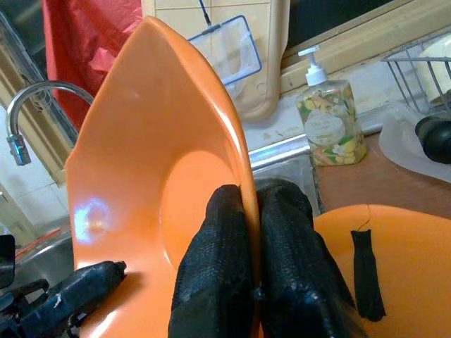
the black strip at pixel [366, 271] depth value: 23.7 cm
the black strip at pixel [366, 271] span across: 1.8 cm
